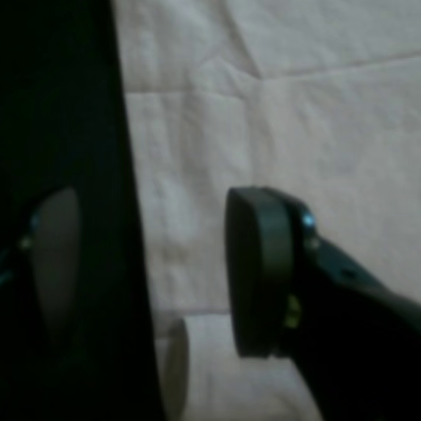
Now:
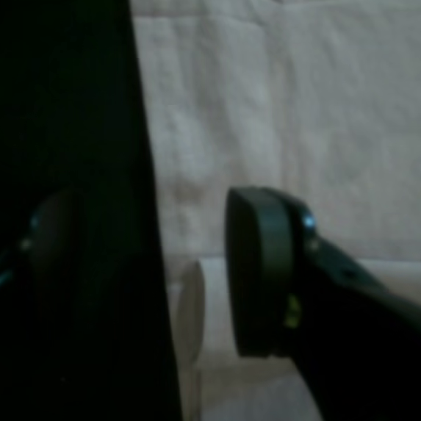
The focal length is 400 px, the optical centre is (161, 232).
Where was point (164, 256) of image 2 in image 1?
[152, 312]
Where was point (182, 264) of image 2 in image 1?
[169, 321]
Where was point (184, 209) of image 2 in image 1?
[171, 269]
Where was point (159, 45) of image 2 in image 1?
[148, 118]
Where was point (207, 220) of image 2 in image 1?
[193, 279]
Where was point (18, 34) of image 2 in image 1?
[21, 109]
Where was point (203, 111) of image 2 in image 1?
[188, 177]
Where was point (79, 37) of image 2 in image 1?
[76, 112]
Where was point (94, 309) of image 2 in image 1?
[87, 363]
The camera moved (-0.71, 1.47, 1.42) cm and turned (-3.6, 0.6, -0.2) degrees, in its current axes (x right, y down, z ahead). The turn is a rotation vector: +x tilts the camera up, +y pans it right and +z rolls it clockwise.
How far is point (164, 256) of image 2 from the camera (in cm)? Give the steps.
Match in image 1: (152, 312)
Lens distortion: small
With the camera's turn undone = (152, 312) rotated by (3.6, -0.6, 0.2) degrees = (148, 286)
Shift in y = 286 - 256 = 30 px
Pixels from centre = 286 - 232 = 54 px
Depth = (focal length * move down - pixels from centre * move ahead) / shift = (400 * 1.47 - 54 * 1.42) / 30 = (588 - 76.68) / 30 = 511.32 / 30 = 17.0 cm
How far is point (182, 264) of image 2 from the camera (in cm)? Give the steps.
Match in image 1: (169, 321)
Lens distortion: small
With the camera's turn undone = (169, 321) rotated by (3.6, -0.6, 0.2) degrees = (164, 295)
Shift in y = 295 - 264 = 31 px
Pixels from centre = 295 - 232 = 63 px
Depth = (focal length * move down - pixels from centre * move ahead) / shift = (400 * 1.47 - 63 * 1.42) / 31 = (588 - 89.46) / 31 = 498.54 / 31 = 16.1 cm
